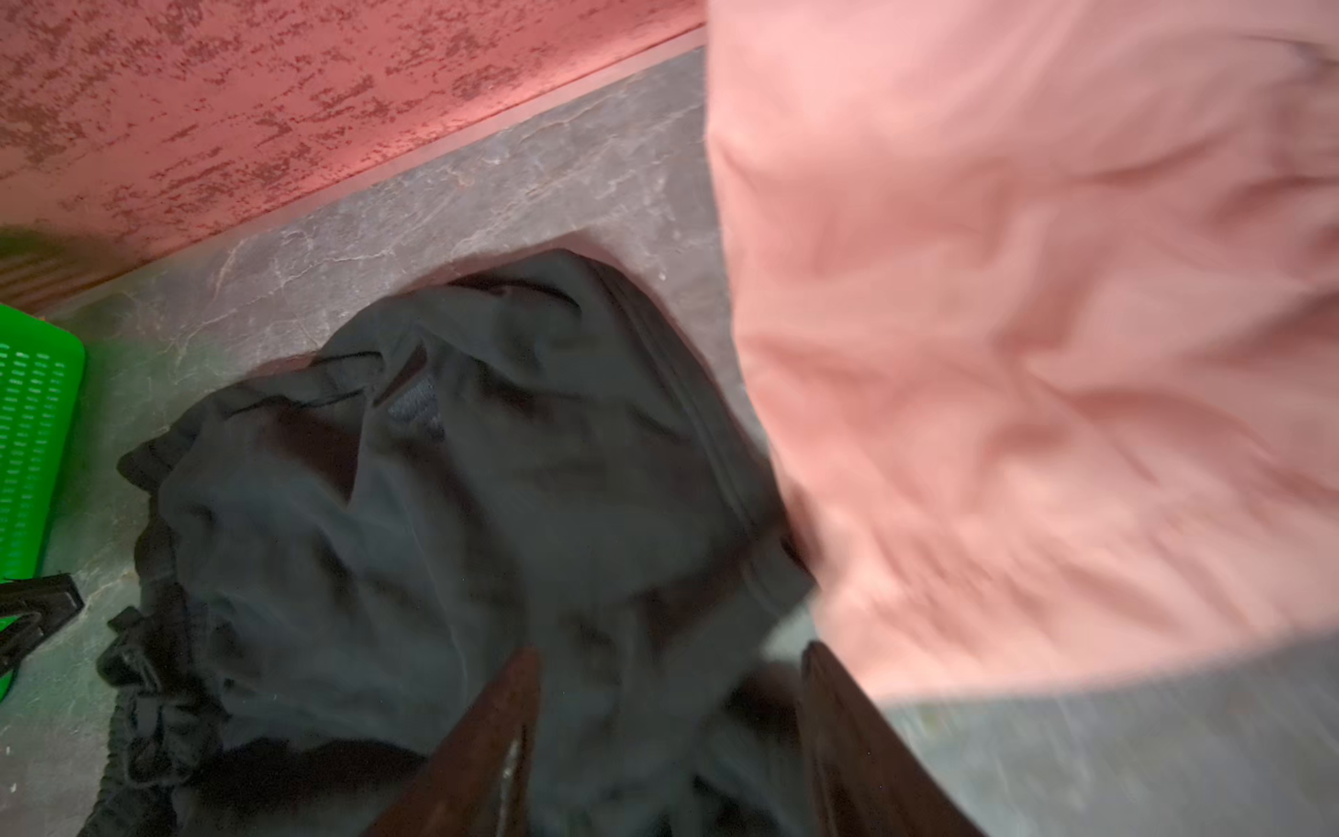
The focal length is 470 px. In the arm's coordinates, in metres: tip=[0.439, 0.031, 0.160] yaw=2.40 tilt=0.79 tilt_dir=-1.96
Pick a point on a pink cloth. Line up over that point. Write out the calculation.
Pink cloth: at (1015, 326)
Spot straight below the gripper: (743, 603)
Offset right in the image: about 0.114 m
Offset up in the image: about 0.100 m
Image right, in the arm's axes = (cos(yaw), sin(yaw)) = (cos(2.40), sin(2.40)) = (-0.737, 0.675)
Image up, in the arm's axes = (-sin(yaw), cos(yaw)) = (-0.675, -0.737)
Move = offset right * image right + offset up * image up = 0.114 * (-0.737, 0.675) + 0.100 * (-0.675, -0.737) = (-0.152, 0.003) m
Goal = tip + move = (0.439, 0.031) + (-0.152, 0.003) = (0.287, 0.034) m
Distance to move = sqrt((-0.152)^2 + 0.003^2) = 0.152 m
Lined up before moving (within 0.02 m)? 0.152 >= 0.02, so no
